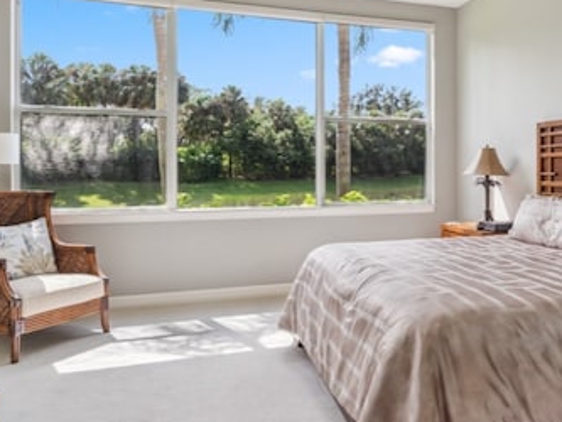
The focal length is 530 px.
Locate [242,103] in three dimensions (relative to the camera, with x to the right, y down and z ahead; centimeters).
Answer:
(-35, -104, 514)

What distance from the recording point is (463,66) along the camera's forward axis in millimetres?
5292

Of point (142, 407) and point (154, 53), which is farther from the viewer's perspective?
point (154, 53)

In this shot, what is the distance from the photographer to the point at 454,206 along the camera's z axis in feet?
18.2

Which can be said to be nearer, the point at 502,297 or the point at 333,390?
the point at 502,297

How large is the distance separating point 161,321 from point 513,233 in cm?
280

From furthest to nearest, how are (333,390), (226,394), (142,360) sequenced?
(142,360), (226,394), (333,390)

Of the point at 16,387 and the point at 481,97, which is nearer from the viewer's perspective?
the point at 16,387

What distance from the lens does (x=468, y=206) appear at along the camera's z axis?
5327 millimetres

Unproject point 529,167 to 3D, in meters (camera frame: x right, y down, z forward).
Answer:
(2.14, -0.37, 4.33)

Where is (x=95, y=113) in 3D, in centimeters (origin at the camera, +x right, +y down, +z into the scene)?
(-158, -87, 487)

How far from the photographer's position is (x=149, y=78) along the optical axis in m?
4.95

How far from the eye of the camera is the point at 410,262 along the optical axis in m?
2.81

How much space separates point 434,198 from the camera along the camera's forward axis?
5529 mm

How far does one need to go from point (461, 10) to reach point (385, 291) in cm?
416

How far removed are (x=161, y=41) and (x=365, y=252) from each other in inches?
117

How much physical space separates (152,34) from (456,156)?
325 cm

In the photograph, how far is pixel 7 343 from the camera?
13.6 ft

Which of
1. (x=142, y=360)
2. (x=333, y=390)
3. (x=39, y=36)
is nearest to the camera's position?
(x=333, y=390)

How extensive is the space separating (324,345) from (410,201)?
3.07 m

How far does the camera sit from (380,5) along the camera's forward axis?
17.2ft

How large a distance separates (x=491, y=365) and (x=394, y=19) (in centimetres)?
432

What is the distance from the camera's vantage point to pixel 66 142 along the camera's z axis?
487 cm
